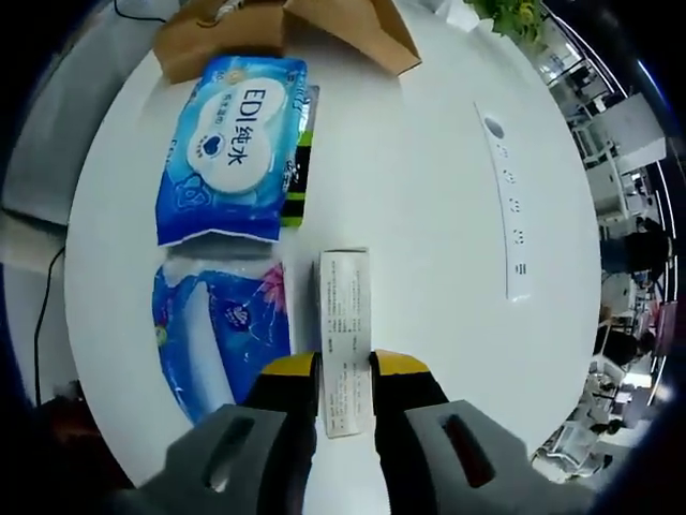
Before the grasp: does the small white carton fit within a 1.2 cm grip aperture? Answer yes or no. no
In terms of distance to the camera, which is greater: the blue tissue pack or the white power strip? white power strip
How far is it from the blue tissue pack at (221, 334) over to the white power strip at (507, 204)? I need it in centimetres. 32.6
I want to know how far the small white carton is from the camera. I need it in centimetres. 11.7
